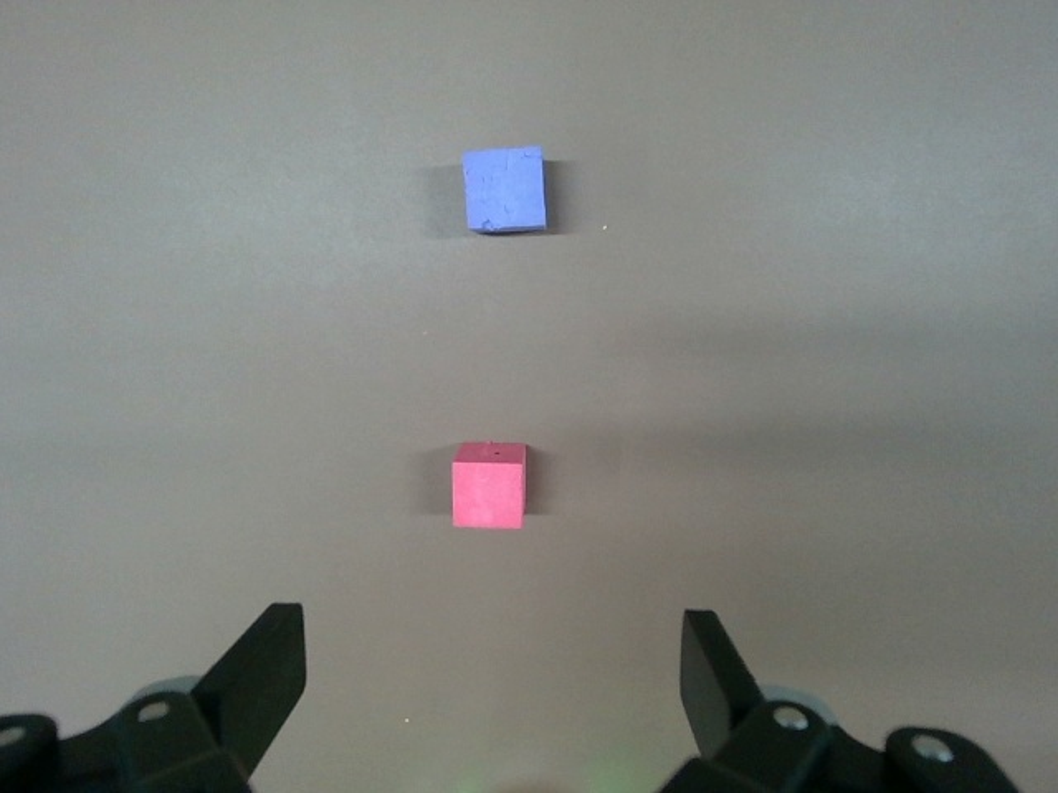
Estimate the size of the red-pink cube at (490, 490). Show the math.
Actual size: about 7.5 cm
Endpoints: (490, 443), (490, 527)
Size in the image = 527 - 443 = 84 px
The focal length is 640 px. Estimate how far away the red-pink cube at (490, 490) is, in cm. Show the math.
Distance from the camera = focal length * actual size / size in the image = 640 * 7.5 / 84 = 57.1 cm
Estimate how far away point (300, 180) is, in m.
0.552
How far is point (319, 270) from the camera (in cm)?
56.8
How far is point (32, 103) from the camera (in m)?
0.544
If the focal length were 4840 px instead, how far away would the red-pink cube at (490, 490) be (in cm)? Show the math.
Distance from the camera = focal length * actual size / size in the image = 4840 * 7.5 / 84 = 432.1 cm
